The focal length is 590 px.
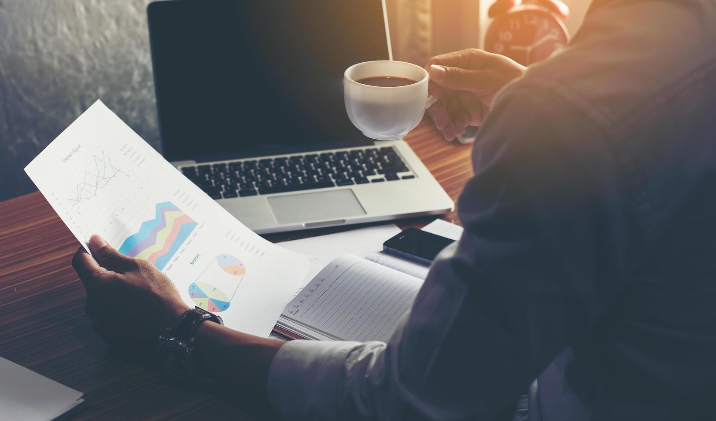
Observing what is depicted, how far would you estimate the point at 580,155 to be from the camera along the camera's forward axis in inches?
15.2

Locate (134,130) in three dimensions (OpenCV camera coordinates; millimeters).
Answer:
(-655, -235, 1721)

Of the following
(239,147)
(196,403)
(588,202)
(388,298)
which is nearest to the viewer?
(588,202)

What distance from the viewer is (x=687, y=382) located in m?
0.50

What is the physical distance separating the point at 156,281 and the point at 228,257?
144 mm

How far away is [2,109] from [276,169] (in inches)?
34.1

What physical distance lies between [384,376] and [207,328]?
22 centimetres

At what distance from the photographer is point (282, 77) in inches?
45.2

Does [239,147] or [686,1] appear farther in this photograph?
[239,147]

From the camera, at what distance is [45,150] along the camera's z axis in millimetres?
687

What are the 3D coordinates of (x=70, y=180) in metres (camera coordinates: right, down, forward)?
(-0.34, -0.04, 0.70)

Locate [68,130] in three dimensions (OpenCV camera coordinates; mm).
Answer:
(-355, -98, 719)

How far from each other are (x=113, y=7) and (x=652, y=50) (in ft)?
4.70

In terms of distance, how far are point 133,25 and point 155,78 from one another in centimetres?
57

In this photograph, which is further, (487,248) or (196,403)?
(196,403)

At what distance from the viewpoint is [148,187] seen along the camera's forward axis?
31.1 inches

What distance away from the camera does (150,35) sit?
1057 mm

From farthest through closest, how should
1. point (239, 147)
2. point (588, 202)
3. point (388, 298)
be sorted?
1. point (239, 147)
2. point (388, 298)
3. point (588, 202)

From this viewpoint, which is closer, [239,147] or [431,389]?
[431,389]

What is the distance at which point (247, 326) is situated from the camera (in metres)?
0.72

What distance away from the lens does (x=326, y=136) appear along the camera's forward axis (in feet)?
3.91

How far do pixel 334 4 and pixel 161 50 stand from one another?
34cm

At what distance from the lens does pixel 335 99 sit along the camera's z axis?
1186mm
